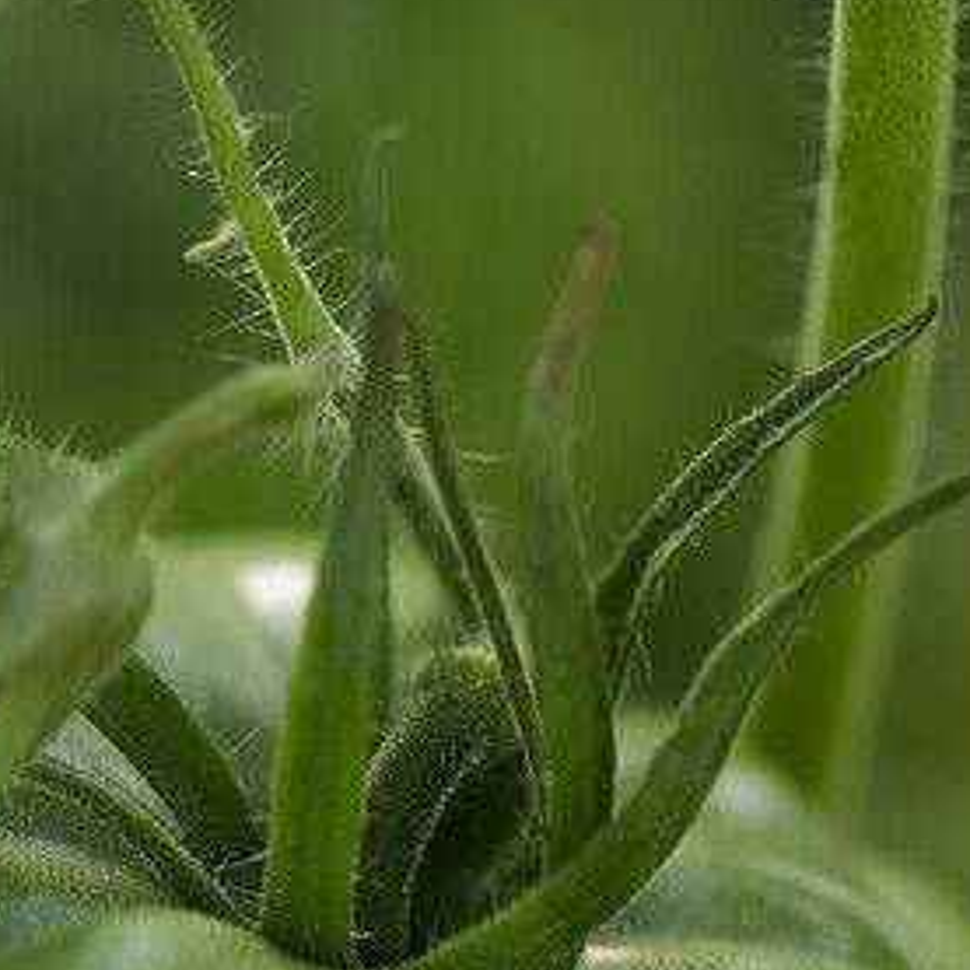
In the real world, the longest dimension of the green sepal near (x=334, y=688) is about 36 mm.
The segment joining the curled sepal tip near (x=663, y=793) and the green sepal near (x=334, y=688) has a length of 19 mm.
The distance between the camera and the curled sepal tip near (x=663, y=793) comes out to 287 mm.
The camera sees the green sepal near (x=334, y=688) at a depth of 284 mm.
